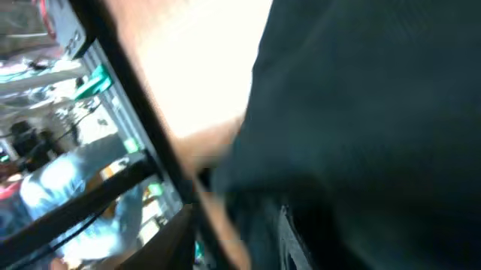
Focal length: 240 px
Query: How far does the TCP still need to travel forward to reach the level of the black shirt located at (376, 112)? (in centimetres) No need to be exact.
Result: 3
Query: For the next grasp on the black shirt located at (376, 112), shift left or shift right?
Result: right
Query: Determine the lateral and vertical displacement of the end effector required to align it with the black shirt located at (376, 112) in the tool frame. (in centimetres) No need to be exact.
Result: 6 right and 3 up
